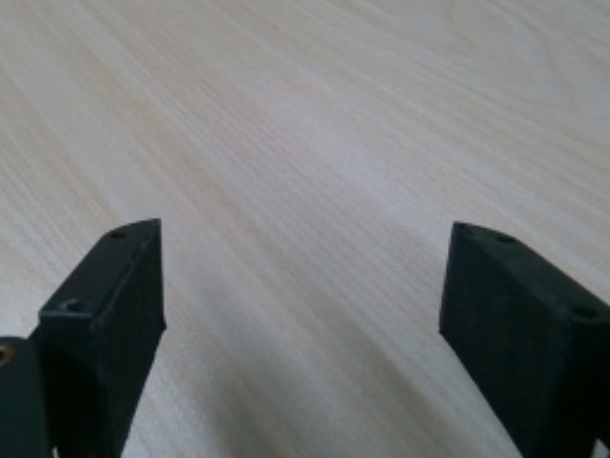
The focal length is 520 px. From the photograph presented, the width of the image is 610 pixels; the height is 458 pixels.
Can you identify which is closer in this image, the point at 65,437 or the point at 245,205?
the point at 65,437

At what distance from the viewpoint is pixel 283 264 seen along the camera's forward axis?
0.138m

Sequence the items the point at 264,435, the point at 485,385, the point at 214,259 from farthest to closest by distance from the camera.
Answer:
the point at 214,259 → the point at 264,435 → the point at 485,385

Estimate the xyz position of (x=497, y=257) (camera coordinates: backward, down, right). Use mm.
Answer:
(-87, 5, 31)

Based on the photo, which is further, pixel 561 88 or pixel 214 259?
pixel 561 88

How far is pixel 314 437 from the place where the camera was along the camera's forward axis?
11.5 centimetres

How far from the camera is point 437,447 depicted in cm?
11.4

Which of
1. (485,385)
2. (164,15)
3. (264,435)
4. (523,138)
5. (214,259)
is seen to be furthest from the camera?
(164,15)

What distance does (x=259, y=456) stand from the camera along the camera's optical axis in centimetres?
11.3

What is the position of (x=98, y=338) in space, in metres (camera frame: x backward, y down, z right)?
(-0.064, 0.014, -0.026)

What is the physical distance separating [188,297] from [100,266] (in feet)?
0.189

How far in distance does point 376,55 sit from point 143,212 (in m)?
0.096

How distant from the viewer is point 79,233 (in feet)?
0.471

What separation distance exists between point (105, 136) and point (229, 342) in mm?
83

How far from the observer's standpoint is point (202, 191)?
0.494ft

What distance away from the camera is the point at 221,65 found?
0.179 meters

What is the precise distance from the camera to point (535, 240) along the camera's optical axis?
0.461ft

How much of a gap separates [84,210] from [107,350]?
3.66 inches

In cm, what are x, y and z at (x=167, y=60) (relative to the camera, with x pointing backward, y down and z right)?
(-18.2, -6.1, -5.0)

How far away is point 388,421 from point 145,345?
2.32 inches

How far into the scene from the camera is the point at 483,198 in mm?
148

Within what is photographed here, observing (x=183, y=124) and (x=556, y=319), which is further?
(x=183, y=124)

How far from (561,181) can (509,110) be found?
0.029 metres
